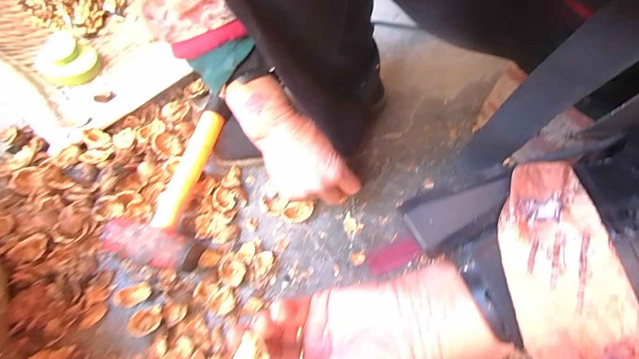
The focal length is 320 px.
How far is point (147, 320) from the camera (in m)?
0.310
